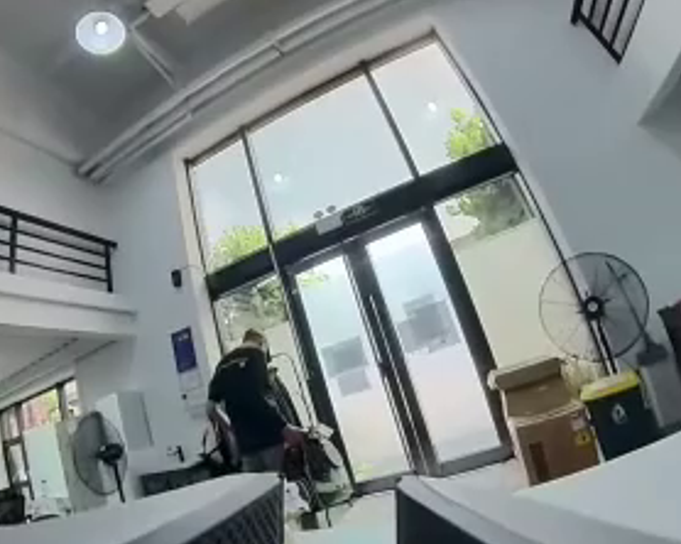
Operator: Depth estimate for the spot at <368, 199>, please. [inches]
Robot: 145.9 in.
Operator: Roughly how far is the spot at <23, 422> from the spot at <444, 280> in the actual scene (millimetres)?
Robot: 7259 mm.
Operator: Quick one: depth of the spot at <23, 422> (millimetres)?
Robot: 5043 mm.
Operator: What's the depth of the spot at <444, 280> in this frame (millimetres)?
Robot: 3337 mm.
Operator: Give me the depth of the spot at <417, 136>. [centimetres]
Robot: 376.1 cm.
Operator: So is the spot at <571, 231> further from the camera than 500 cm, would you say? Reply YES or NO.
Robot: NO.
